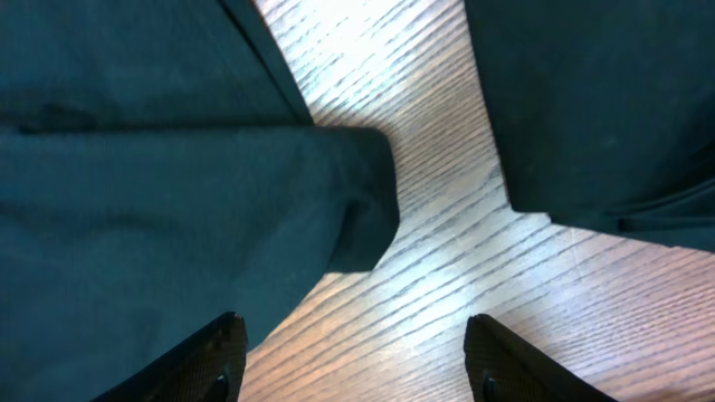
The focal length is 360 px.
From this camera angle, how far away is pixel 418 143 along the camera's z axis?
189 mm

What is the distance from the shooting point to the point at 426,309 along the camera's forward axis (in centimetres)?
22.6

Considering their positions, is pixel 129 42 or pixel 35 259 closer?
pixel 129 42

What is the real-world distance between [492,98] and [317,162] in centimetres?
9.1

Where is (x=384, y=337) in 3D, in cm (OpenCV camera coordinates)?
(2.0, 9.1, 23.8)

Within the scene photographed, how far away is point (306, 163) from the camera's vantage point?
0.622 feet

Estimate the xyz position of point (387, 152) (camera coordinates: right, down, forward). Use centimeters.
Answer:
(1.7, -2.5, 19.1)

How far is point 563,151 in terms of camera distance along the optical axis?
0.562 feet

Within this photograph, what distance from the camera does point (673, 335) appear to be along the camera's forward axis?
20.8cm

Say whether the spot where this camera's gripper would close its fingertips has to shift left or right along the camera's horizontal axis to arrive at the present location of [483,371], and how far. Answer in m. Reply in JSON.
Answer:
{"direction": "right", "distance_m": 0.030}

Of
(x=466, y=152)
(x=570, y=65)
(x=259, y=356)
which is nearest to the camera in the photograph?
(x=570, y=65)

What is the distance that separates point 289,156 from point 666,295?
22.1 centimetres

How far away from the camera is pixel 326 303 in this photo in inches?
9.26

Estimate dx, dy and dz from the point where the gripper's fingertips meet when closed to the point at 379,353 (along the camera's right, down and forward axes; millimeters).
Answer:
(17, 69, 149)

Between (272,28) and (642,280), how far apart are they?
0.240 metres

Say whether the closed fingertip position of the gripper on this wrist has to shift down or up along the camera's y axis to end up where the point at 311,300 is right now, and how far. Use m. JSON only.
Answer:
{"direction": "down", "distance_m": 0.031}

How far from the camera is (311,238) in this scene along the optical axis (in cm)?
20.1

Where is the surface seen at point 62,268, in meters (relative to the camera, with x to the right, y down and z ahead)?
(-0.202, 0.048, 0.247)

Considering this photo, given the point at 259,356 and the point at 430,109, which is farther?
the point at 259,356

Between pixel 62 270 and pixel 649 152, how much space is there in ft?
1.162

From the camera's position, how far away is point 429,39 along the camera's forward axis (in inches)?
6.73

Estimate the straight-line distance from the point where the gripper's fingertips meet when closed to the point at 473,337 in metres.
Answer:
0.030

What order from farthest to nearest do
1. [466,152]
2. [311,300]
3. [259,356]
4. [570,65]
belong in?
1. [259,356]
2. [311,300]
3. [466,152]
4. [570,65]

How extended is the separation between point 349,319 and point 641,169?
180 millimetres

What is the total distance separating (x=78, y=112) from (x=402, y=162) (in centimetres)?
18.7

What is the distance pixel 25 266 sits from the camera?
0.252 meters

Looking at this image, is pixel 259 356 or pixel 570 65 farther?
pixel 259 356
